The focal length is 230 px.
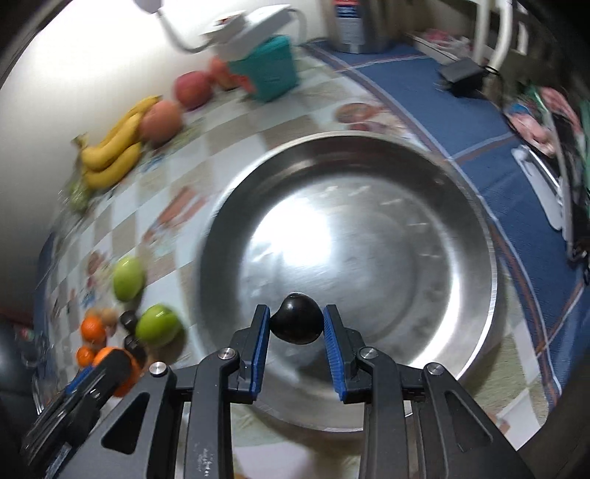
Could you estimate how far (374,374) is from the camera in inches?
2.58

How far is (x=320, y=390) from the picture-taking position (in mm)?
146

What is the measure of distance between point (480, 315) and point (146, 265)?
32.6 cm

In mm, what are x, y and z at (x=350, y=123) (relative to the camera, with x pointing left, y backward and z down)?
(-63, -219, -147)

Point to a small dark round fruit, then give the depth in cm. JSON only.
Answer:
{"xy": [297, 322], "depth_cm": 11.3}

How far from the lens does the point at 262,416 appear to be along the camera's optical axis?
0.491 feet

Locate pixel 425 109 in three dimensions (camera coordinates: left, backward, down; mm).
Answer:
(-165, -205, -180)

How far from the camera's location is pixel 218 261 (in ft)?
0.595

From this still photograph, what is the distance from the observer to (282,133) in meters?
0.235

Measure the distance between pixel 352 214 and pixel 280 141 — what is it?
121mm

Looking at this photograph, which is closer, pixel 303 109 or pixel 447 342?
pixel 447 342

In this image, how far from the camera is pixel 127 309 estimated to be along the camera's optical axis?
8.55 inches

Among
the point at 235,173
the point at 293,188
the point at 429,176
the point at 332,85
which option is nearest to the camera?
the point at 429,176

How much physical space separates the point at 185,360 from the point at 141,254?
144 mm

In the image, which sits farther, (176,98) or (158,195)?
(176,98)

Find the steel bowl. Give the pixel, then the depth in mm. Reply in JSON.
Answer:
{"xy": [479, 258], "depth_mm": 127}

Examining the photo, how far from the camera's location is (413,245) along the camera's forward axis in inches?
6.50

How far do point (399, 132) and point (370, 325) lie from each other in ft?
0.656

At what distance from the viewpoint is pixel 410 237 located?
0.168 metres
